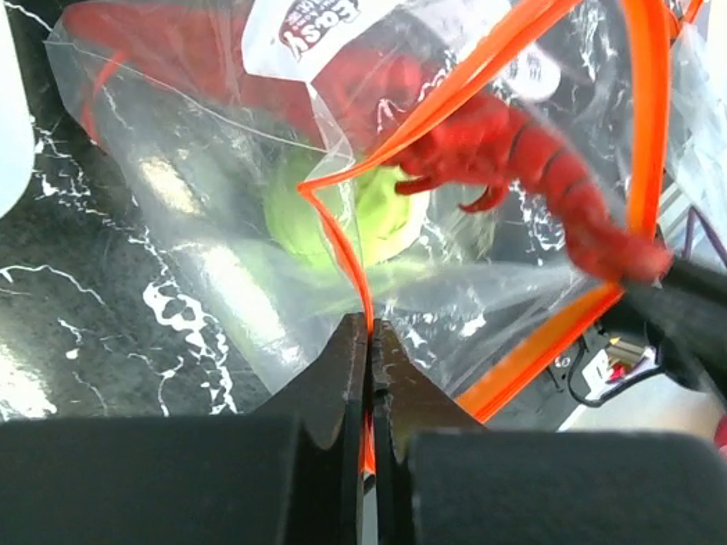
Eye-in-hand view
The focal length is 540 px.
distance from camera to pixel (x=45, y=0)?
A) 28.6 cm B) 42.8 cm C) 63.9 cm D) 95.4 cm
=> A) 28.6 cm
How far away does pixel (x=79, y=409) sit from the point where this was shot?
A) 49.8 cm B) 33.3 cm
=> B) 33.3 cm
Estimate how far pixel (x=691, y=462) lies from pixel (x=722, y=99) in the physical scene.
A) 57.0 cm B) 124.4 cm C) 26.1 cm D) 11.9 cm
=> A) 57.0 cm
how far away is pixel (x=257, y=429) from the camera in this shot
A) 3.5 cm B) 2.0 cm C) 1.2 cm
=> A) 3.5 cm
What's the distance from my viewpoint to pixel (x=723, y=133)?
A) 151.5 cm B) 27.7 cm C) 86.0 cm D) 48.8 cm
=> D) 48.8 cm
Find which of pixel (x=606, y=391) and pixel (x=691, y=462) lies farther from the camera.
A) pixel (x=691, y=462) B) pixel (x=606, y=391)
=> B) pixel (x=606, y=391)
